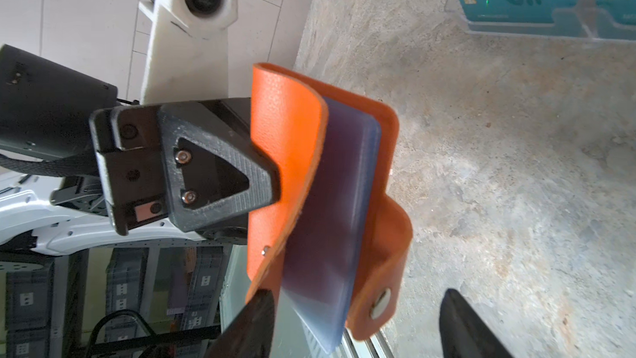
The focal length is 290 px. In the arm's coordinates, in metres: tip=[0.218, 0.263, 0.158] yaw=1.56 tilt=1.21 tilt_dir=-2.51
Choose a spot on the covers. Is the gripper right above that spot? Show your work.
Covers: at (284, 153)
Going straight down, the gripper lands at: (382, 303)
Gap right in the picture ≈ -0.018 m
Gap up in the picture ≈ 0.052 m
Picture right, in the arm's axes = (cos(yaw), sin(yaw)) = (cos(1.56), sin(1.56)) = (0.011, 1.000)
Picture up, in the arm's axes = (-sin(yaw), cos(yaw)) = (-1.000, 0.011)
Move = gap right * picture right + gap up * picture up = -0.018 * (0.011, 1.000) + 0.052 * (-1.000, 0.011) = (-0.052, -0.017) m
New position = tip + move = (0.218, 0.263) + (-0.052, -0.017) = (0.166, 0.246) m
Distance to move = sqrt((-0.052)^2 + (-0.017)^2) = 0.055 m
Lined up (within 0.02 m)? 0.055 >= 0.02, so no
